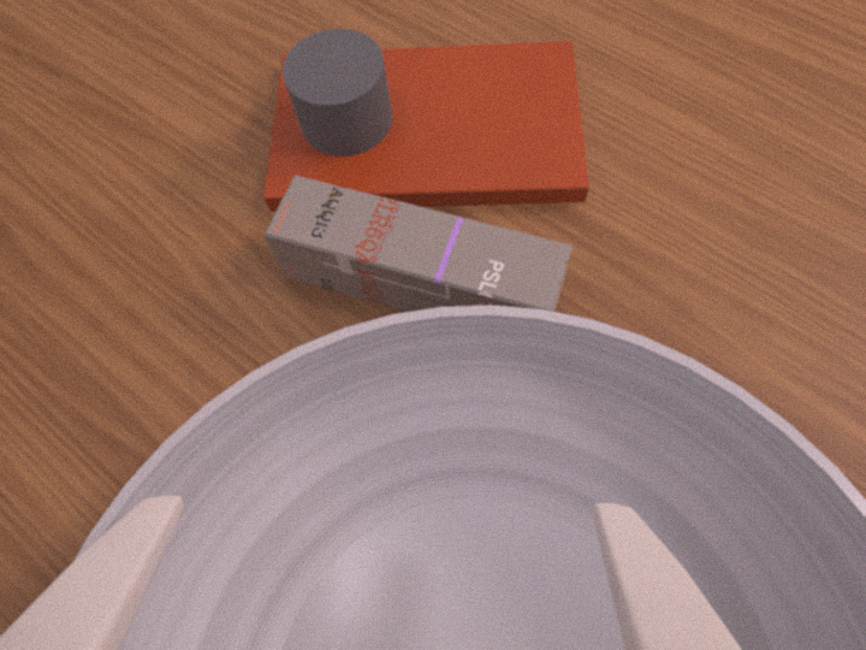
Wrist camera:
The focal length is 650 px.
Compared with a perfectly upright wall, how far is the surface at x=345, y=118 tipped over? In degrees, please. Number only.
0
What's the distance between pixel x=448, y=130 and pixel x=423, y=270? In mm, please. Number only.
73
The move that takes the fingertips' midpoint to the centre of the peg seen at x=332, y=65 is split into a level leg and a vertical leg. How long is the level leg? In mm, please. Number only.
154
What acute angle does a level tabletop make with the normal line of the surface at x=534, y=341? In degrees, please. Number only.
10
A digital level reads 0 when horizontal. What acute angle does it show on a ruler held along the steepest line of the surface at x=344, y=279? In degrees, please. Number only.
90
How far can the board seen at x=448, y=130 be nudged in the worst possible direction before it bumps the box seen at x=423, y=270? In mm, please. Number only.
5
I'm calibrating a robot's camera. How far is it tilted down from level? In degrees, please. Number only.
65
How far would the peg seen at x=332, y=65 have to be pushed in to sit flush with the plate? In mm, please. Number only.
26
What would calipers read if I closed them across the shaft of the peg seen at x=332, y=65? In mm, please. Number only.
35
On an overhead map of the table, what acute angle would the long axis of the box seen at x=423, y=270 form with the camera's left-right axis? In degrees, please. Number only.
19
